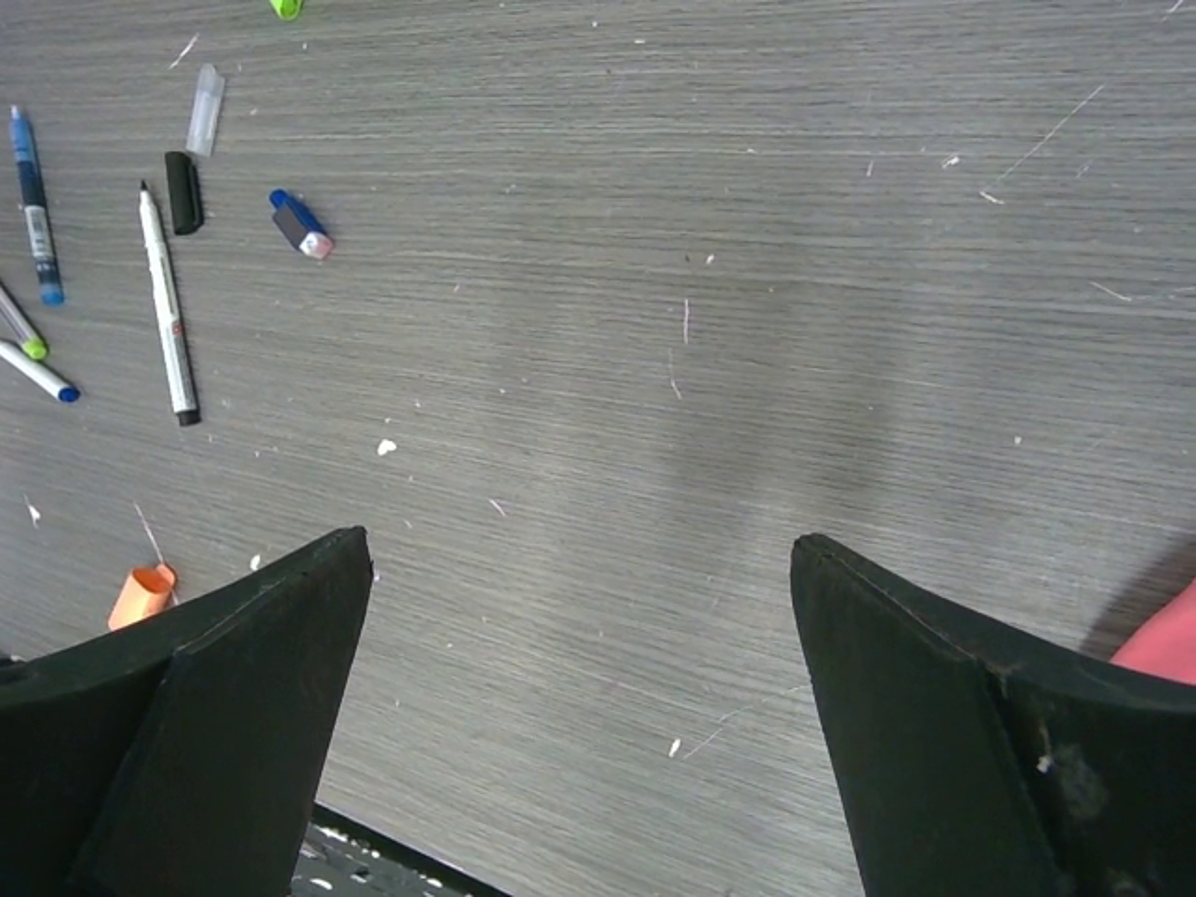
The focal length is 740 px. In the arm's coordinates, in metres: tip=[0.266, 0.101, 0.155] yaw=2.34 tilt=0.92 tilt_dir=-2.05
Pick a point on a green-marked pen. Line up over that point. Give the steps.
Green-marked pen: pixel (30, 341)
Spot straight below the gripper: (728, 498)
Error right in the image ≈ -0.416 m
Error up in the image ≈ 0.084 m
Image right, in the arm's axes = (cos(yaw), sin(yaw)) = (cos(2.34), sin(2.34)) = (-0.696, 0.718)
Image up, in the arm's axes = (-sin(yaw), cos(yaw)) = (-0.718, -0.696)
Move = error right * image right + error up * image up = -0.416 * (-0.696, 0.718) + 0.084 * (-0.718, -0.696) = (0.229, -0.357) m
Target = tip + move = (0.266, 0.101) + (0.229, -0.357) = (0.495, -0.256) m
Length of the move = sqrt(0.229^2 + (-0.357)^2) = 0.424 m
Lined up before the move (within 0.02 m)? 0.424 >= 0.02, so no
